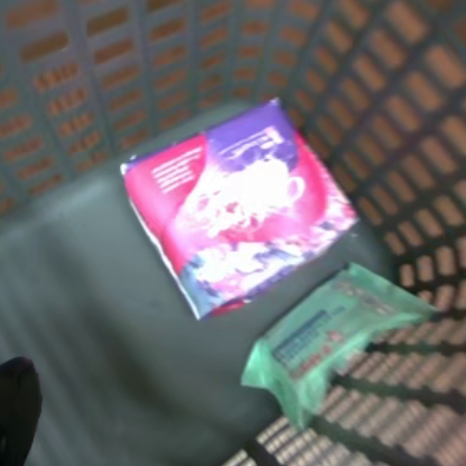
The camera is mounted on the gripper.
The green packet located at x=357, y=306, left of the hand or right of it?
right
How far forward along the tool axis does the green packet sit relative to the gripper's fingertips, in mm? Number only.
175
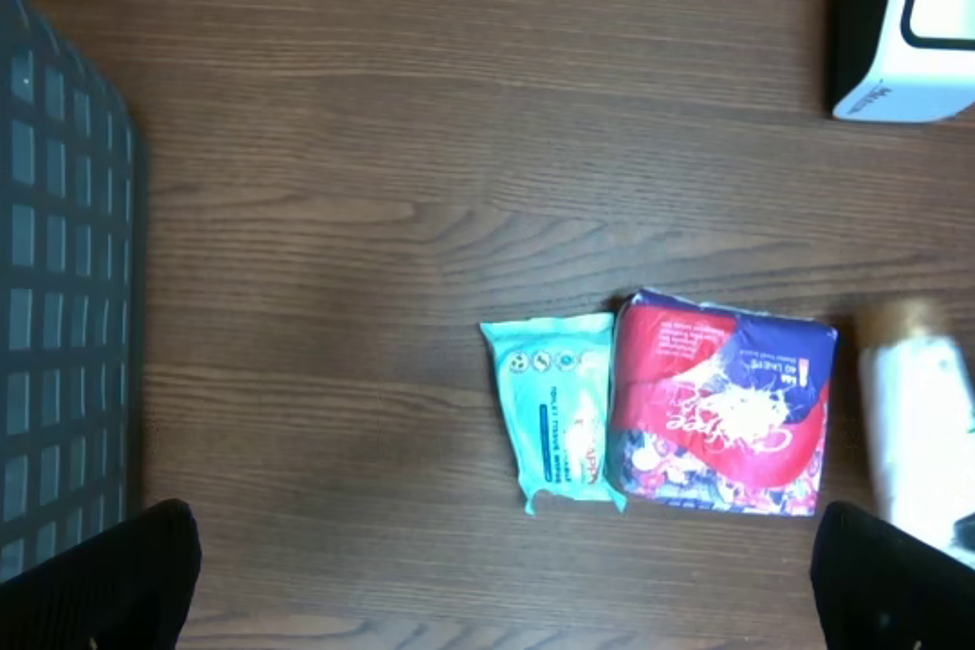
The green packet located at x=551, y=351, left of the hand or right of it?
right
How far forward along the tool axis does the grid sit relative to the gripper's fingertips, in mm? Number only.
195
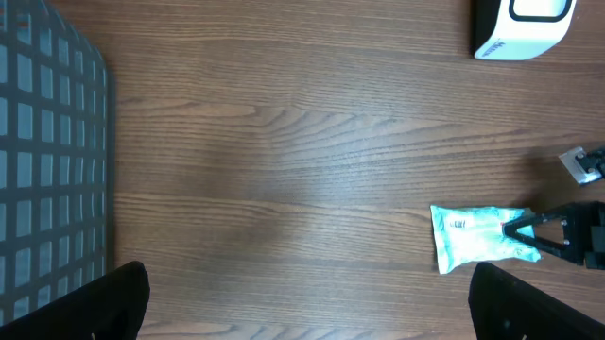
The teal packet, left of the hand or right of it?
right
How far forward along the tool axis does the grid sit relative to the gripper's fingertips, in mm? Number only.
199
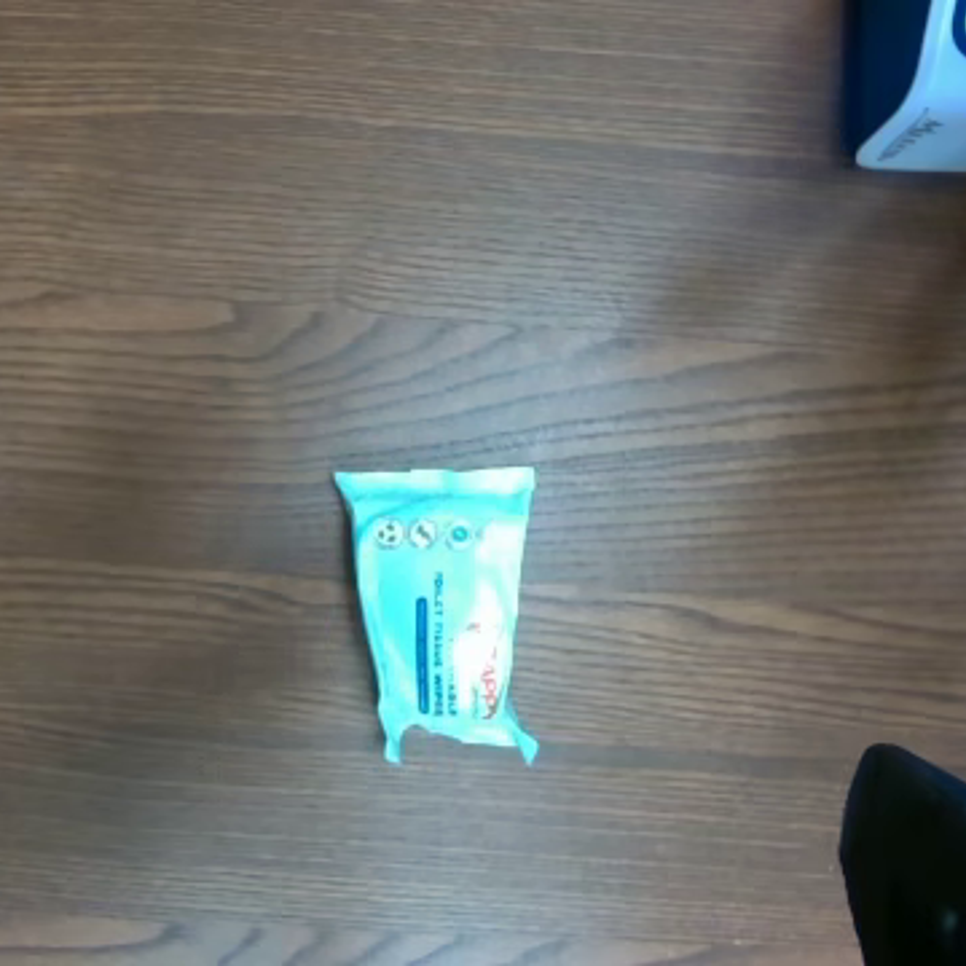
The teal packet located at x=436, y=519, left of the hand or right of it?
right
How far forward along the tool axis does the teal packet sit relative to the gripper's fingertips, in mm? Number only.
262
